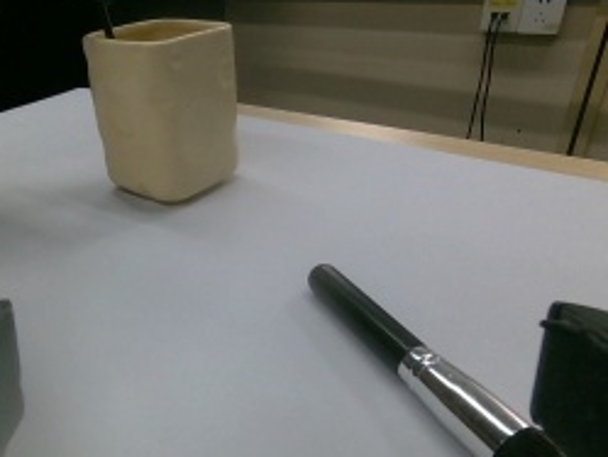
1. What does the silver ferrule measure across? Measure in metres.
About 0.018 meters.
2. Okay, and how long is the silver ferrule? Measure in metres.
0.048 meters or so.
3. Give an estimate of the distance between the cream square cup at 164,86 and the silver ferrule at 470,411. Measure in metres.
Approximately 0.250 meters.
